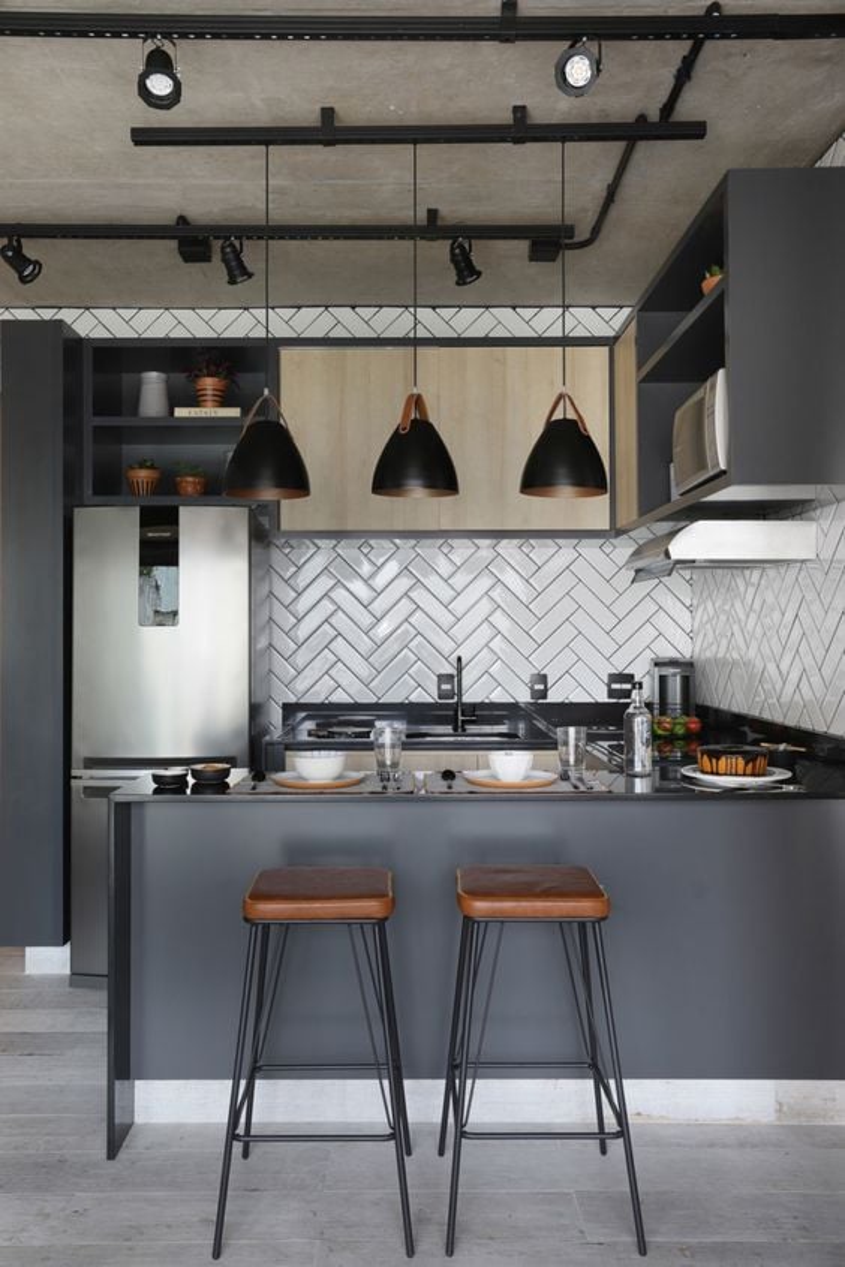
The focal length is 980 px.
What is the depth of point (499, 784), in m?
2.693
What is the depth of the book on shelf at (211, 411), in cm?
438.3
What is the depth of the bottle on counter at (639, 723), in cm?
290.4
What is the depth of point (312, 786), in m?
2.672
